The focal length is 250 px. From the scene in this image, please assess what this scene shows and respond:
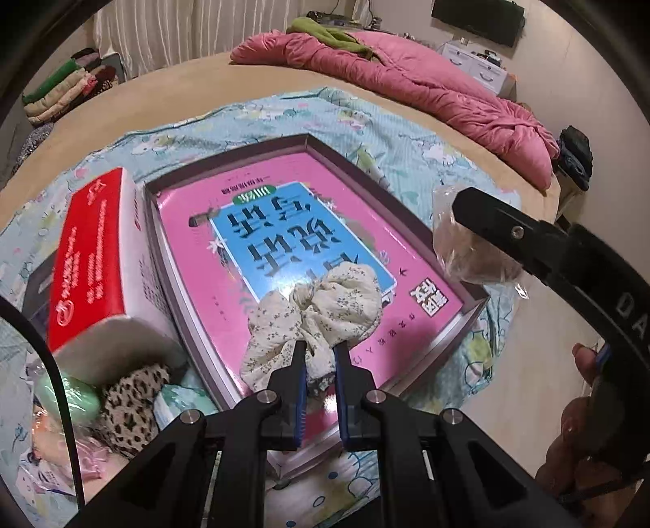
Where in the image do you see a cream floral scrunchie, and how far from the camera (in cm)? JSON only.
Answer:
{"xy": [320, 320], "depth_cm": 12.0}

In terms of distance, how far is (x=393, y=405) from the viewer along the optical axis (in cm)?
7.2

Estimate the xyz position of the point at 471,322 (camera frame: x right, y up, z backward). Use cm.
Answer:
(12.4, -3.2, -17.9)

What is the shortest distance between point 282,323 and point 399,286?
0.432 feet

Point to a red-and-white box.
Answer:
(94, 260)

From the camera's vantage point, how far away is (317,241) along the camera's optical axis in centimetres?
23.2

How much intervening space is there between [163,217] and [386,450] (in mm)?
273

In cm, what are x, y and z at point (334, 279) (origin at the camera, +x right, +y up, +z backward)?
(0.6, 0.3, -13.8)

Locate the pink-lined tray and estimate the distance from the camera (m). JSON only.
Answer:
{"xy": [195, 325], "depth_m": 0.174}

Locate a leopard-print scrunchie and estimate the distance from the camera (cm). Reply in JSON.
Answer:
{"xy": [130, 410], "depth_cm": 9.8}

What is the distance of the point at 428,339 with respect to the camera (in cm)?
19.5

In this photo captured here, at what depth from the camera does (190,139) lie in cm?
31.8

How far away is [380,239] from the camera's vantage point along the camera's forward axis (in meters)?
0.247

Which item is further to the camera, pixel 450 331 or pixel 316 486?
pixel 450 331

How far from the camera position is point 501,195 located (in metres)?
0.326

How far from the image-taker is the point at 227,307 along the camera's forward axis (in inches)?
7.29

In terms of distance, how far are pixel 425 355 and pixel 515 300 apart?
149 millimetres

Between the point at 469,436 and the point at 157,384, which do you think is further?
the point at 157,384

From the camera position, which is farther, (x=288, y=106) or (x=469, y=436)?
(x=288, y=106)

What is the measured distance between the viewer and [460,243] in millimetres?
103

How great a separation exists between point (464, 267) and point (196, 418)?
12.7 cm
